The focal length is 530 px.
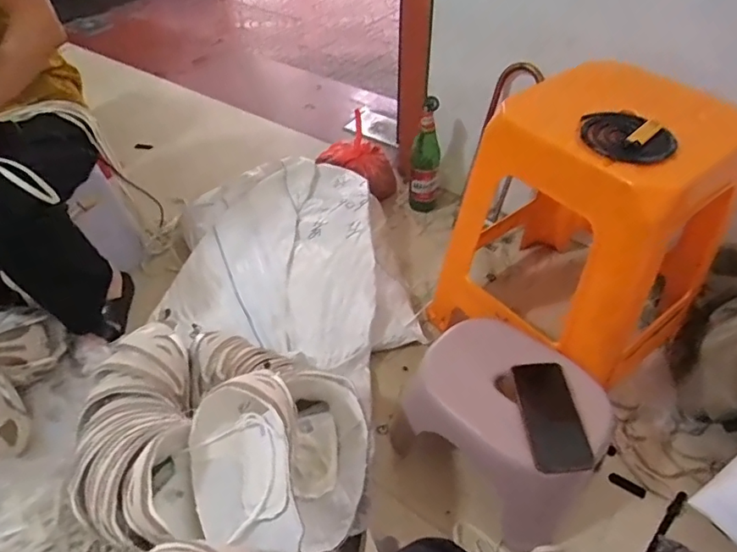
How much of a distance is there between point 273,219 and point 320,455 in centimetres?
62.1

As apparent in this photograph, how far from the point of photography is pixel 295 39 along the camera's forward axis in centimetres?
232.6

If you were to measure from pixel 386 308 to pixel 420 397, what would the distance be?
0.969 ft

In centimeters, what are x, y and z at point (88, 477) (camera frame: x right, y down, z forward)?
(-36.8, 26.6, 69.8)

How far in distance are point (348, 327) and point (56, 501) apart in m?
0.54

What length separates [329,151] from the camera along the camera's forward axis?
4.590 feet

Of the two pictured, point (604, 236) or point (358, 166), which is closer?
point (604, 236)

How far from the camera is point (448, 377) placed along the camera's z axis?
762mm

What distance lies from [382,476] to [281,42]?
2013 millimetres

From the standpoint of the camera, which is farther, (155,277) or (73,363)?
(155,277)

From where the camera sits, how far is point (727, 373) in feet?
2.93

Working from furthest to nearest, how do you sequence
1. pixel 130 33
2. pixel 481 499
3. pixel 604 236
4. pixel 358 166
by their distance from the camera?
pixel 130 33, pixel 358 166, pixel 481 499, pixel 604 236

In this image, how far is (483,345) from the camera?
32.19 inches

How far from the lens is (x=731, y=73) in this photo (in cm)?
79.7

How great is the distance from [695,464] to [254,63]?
197.7 cm

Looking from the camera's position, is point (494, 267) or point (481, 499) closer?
point (481, 499)

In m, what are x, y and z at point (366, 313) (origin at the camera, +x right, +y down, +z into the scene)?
(-0.004, 0.073, 1.032)

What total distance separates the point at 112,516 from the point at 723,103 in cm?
105.8

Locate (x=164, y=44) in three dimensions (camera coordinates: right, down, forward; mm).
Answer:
(-762, -867, 1985)

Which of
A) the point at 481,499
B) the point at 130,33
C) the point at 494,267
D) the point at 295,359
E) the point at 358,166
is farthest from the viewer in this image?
the point at 130,33

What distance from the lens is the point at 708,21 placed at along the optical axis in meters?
0.76

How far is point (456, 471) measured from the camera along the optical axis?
0.89 meters

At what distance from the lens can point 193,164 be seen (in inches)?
62.01
